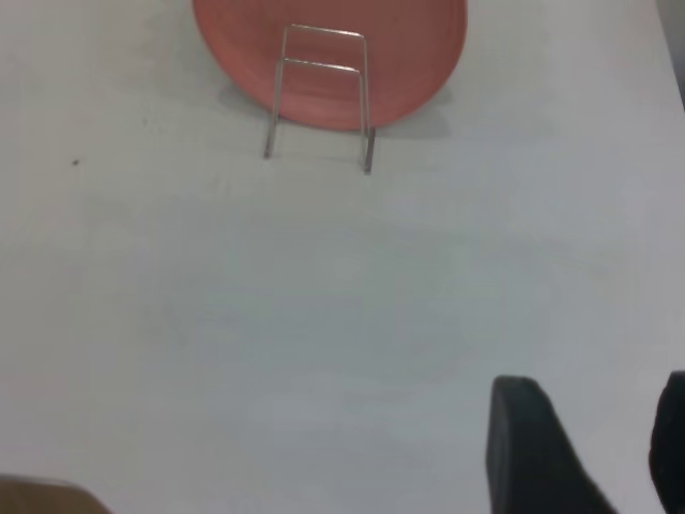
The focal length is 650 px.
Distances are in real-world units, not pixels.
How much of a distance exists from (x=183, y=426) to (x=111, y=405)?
0.163 ft

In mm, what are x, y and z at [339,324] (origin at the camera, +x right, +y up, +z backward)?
(2, -45, -462)

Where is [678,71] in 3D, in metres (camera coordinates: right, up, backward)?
(0.323, 0.181, -0.621)

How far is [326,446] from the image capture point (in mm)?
418

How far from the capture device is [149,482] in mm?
402

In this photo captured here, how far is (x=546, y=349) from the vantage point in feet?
1.51

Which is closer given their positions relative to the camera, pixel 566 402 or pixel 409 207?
pixel 566 402

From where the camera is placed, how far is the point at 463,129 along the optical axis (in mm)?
565

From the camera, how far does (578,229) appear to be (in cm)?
51.4

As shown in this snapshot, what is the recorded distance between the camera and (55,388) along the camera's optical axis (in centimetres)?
43.1

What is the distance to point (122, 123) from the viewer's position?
552 mm

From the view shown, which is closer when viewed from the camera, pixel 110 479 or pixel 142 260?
pixel 110 479

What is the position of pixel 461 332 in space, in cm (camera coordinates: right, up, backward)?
(8.9, -5.0, -46.4)

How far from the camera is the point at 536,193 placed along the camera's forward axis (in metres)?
0.53

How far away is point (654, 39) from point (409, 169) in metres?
0.30

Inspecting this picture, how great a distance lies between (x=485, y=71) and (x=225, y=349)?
35.3 cm

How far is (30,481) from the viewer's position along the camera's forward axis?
1.312 feet

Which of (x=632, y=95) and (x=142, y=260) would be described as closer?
(x=142, y=260)

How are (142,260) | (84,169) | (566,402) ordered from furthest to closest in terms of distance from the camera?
(84,169) → (142,260) → (566,402)

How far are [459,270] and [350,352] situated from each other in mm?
108

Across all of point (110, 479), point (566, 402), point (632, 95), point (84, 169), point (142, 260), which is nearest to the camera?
point (110, 479)

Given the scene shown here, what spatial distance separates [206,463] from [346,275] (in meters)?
0.16

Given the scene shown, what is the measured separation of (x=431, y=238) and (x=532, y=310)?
3.61 inches
